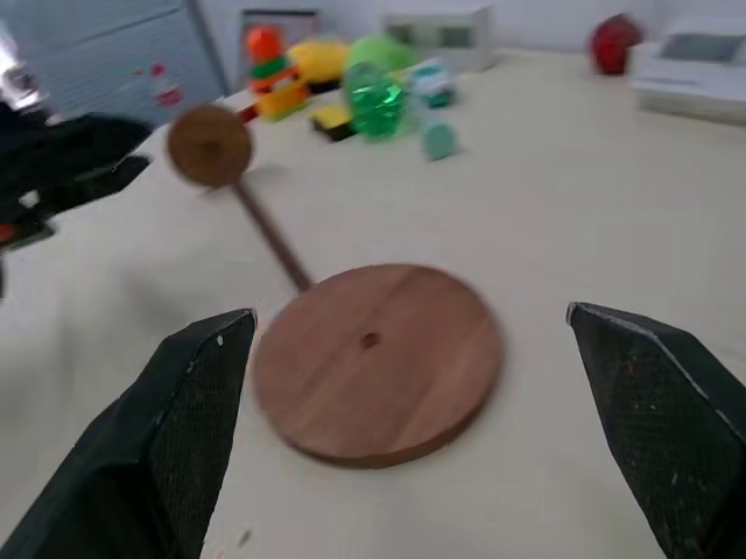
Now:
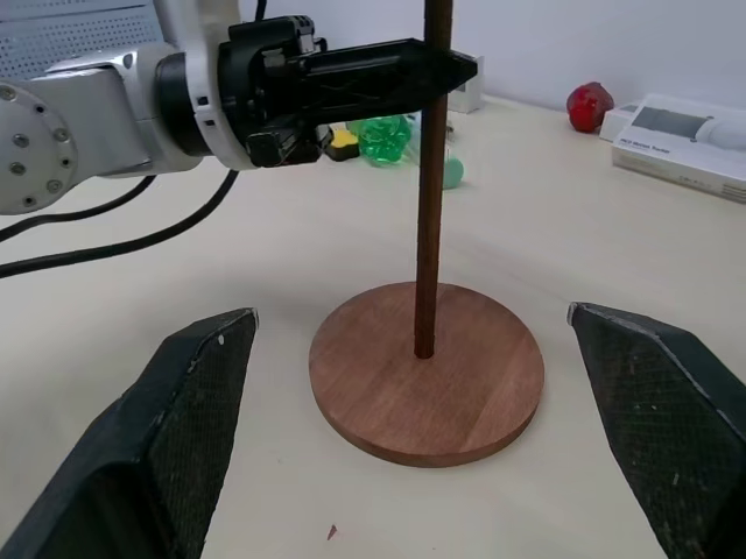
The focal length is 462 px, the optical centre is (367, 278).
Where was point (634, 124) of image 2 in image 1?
[657, 56]
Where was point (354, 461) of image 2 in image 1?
[283, 461]
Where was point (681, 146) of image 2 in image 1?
[712, 74]
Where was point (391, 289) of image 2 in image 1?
[351, 274]
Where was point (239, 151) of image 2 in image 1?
moved
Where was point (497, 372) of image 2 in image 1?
[445, 360]
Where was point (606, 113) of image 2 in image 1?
[630, 48]
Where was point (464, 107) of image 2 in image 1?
[475, 66]
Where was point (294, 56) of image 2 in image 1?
moved
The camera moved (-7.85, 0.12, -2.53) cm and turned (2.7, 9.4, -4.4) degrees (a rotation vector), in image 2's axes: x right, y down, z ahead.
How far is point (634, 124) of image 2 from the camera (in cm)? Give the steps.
In image 1: (657, 56)
Lens distortion: small
Corrected for the turn = (657, 56) rotated by (-2.7, -9.4, 4.4) degrees = (569, 117)
Parallax in x = 569 - 634 = -65 px
Pixels from centre = 569 - 367 = 202 px
Depth = (focal length * move right - pixels from centre * move ahead) / parallax = (462 * (-7.85) - 202 * (-2.53)) / (-65) = (-3626.7 - (-511.06)) / (-65) = -3115.64 / (-65) = 47.9 cm
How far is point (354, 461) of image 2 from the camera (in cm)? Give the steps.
In image 1: (283, 461)
Lens distortion: small
Corrected for the turn = (283, 461) rotated by (-2.7, -9.4, 4.4) degrees = (183, 486)
Parallax in x = 183 - 354 = -171 px
Pixels from centre = 183 - 367 = -184 px
Depth = (focal length * move right - pixels from centre * move ahead) / parallax = (462 * (-7.85) - (-184) * (-2.53)) / (-171) = (-3626.7 - 465.52) / (-171) = -4092.22 / (-171) = 23.9 cm
